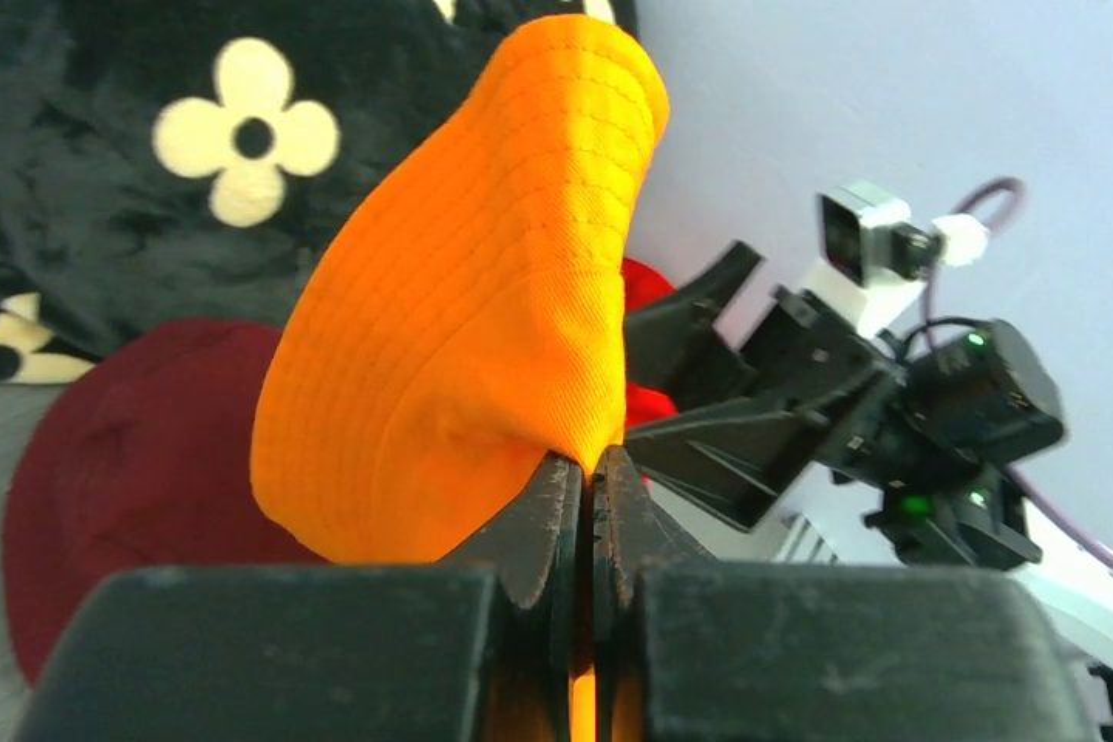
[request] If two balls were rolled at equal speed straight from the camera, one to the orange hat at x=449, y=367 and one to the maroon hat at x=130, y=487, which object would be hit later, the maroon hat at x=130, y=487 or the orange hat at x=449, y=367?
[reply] The maroon hat.
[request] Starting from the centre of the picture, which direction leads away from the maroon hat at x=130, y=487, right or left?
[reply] Right.
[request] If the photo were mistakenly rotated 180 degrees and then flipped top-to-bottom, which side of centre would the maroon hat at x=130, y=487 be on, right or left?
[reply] Right.
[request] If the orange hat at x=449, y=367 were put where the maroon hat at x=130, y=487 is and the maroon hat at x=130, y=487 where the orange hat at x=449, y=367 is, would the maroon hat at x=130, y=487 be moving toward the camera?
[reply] Yes.
